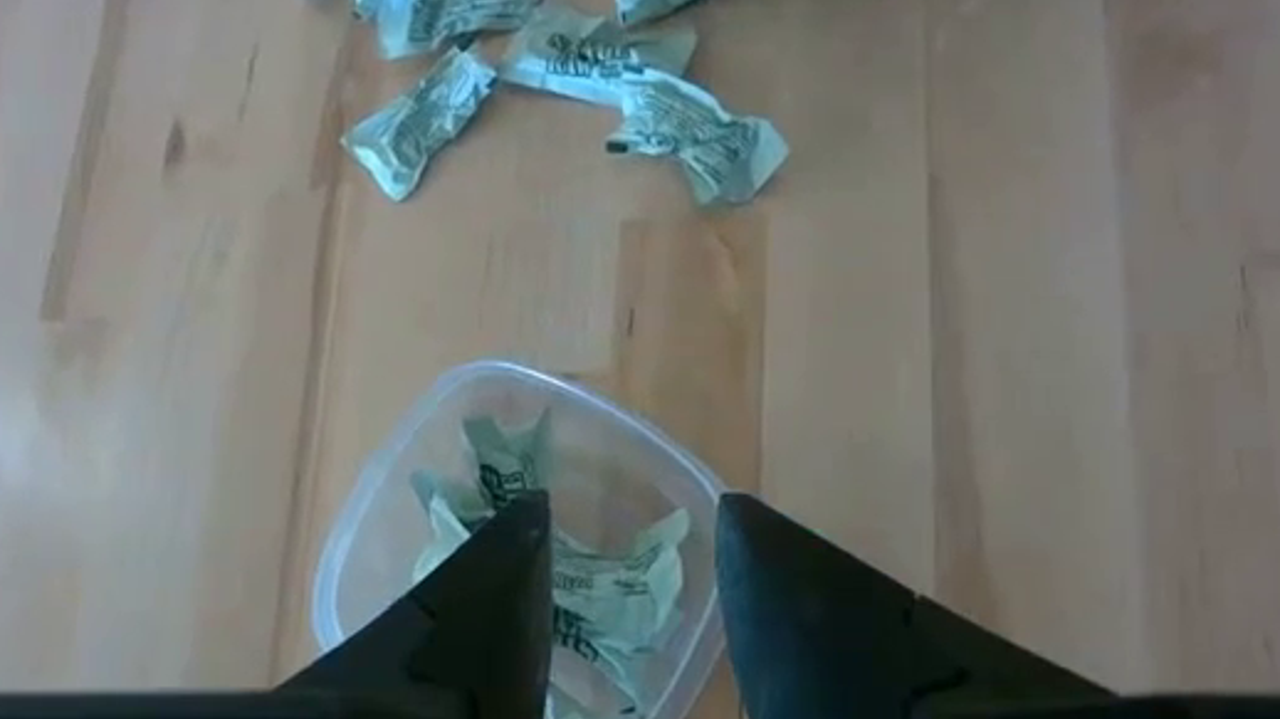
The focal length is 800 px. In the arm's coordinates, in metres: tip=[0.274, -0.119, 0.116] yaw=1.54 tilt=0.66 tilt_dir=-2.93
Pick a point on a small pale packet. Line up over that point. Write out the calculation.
Small pale packet: pixel (574, 55)
Spot straight below the gripper: (676, 570)
Error right in the image ≈ -0.026 m
Error up in the image ≈ 0.158 m
Image right, in the arm's axes = (cos(yaw), sin(yaw)) = (cos(1.54), sin(1.54)) = (0.031, 1.000)
Image up, in the arm's axes = (-sin(yaw), cos(yaw)) = (-1.000, 0.031)
Move = error right * image right + error up * image up = -0.026 * (0.031, 1.000) + 0.158 * (-1.000, 0.031) = (-0.159, -0.021) m
Target = tip + move = (0.274, -0.119) + (-0.159, -0.021) = (0.115, -0.140) m
Length of the move = sqrt((-0.159)^2 + (-0.021)^2) = 0.160 m
Already lined up (within 0.02 m)? 0.160 >= 0.02, so no
